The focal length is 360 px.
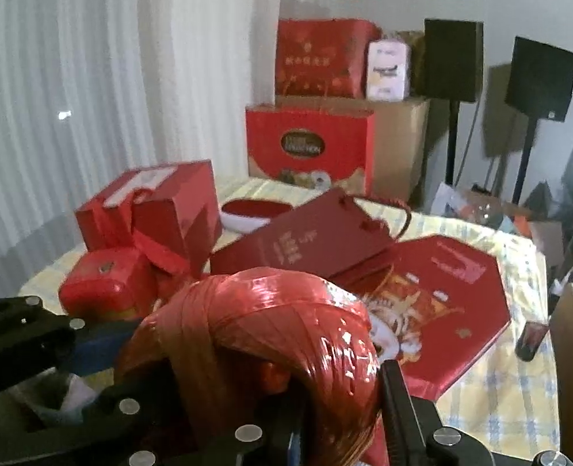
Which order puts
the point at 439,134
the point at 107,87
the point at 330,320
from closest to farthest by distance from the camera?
the point at 330,320 → the point at 107,87 → the point at 439,134

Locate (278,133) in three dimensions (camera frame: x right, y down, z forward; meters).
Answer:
(-0.025, -0.257, 0.885)

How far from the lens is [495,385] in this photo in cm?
22.0

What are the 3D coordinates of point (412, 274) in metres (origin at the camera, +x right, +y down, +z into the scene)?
(0.115, 0.037, 0.306)

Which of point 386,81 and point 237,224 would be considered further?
point 386,81

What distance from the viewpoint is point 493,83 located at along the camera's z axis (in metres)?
0.96

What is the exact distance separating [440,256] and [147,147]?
1.967 ft

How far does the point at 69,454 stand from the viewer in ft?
0.25

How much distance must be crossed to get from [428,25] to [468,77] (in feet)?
0.56

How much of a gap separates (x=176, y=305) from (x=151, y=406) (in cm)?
4.0

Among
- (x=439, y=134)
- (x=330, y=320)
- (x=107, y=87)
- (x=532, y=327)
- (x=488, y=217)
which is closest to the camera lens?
(x=330, y=320)

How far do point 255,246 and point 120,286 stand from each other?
15.7cm

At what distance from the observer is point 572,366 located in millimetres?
221

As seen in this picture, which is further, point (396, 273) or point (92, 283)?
point (396, 273)

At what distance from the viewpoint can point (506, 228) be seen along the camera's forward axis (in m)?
0.70

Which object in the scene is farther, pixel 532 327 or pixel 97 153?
pixel 97 153

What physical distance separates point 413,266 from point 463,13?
1.08m

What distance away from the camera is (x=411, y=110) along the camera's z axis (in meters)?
0.80

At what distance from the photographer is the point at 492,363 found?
24.1 centimetres

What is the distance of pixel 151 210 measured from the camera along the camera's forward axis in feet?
1.06

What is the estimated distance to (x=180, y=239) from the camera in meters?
0.34

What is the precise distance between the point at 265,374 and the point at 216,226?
0.35 meters

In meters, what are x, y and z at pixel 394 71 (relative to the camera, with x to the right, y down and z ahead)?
(0.262, -0.427, 0.815)
